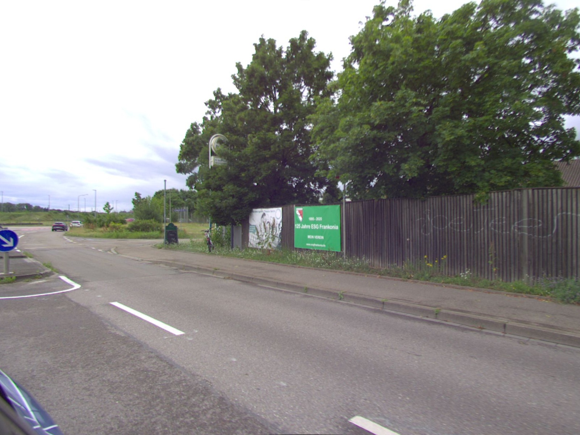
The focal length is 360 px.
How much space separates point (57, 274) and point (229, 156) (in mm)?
7451

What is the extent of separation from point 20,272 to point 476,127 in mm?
12380

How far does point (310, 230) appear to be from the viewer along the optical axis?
12824 millimetres

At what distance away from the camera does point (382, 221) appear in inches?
406

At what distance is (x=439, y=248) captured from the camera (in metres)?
8.80

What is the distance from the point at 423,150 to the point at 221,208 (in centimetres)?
1027

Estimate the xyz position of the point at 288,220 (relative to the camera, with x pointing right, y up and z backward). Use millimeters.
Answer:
(-37, -102, -13976)

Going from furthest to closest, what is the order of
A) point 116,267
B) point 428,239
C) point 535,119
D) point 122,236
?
point 122,236, point 116,267, point 428,239, point 535,119

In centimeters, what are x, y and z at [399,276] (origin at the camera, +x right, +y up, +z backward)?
(264, -138, -861)

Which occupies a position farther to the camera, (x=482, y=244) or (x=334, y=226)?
(x=334, y=226)

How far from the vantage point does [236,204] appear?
15.8 metres

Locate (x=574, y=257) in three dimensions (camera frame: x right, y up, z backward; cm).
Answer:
(539, -73, -662)

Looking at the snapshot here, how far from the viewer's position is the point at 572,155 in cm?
898

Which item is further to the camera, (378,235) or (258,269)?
(258,269)

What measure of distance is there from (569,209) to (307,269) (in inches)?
255

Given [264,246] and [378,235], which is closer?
[378,235]

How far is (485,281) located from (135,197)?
55850 mm

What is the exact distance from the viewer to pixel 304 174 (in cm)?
1596

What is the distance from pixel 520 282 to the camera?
6.94 meters

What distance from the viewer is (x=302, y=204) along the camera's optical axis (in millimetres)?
16179

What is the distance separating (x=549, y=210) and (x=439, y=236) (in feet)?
7.96

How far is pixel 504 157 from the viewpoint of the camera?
845 centimetres

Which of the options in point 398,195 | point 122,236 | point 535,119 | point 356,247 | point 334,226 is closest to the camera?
point 535,119
